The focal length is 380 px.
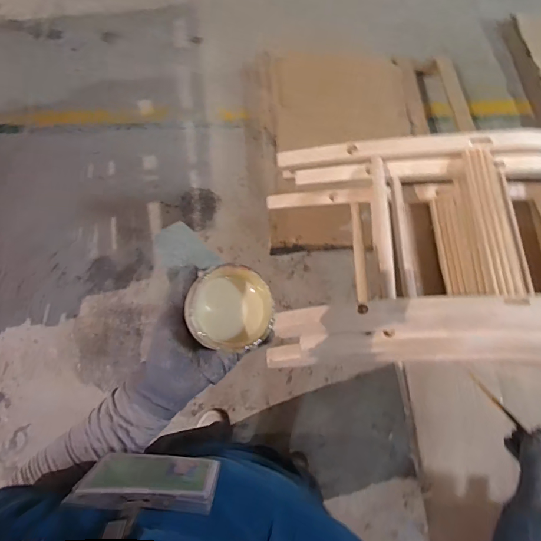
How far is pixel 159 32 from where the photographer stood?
214.6 centimetres

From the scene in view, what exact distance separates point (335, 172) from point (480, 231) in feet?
1.014

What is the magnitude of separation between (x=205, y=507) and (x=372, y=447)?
51.26 inches

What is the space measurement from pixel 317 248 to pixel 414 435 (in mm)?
939

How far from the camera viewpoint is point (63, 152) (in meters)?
1.760

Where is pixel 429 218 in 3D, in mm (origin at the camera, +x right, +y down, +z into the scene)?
(355, -115, 857)

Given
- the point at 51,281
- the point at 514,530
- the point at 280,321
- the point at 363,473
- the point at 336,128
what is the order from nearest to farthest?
the point at 514,530 → the point at 280,321 → the point at 363,473 → the point at 51,281 → the point at 336,128

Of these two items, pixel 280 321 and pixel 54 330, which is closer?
pixel 280 321

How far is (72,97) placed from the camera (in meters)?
1.916

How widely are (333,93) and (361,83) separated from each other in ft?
0.452

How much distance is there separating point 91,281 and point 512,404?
1468 mm

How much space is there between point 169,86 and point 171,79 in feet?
0.138

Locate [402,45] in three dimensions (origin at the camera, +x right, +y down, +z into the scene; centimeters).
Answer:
(71.7, -121.8, 207.9)

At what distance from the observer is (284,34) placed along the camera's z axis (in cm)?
199.1

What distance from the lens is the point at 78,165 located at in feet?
5.691

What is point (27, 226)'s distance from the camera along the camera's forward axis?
1.607 meters

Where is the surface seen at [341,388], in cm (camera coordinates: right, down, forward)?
(26.7, 44.2, 144.3)

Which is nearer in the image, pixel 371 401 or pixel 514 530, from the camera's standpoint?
pixel 514 530

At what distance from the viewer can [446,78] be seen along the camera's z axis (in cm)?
194.5

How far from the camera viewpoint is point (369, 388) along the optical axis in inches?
57.04

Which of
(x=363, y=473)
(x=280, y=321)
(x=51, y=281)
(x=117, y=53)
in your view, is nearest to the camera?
(x=280, y=321)

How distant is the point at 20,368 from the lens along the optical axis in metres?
1.479

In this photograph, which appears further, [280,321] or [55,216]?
[55,216]
